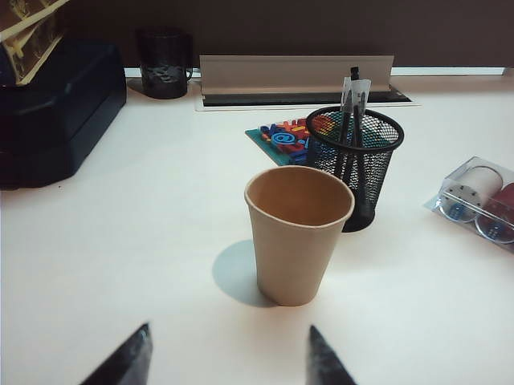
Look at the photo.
| remaining stroke from the gripper tips to the beige paper cup at pixel (300,206) (centimeters) | 19.2 |
| L/R of the beige paper cup at pixel (300,206) w.r.t. gripper | right |
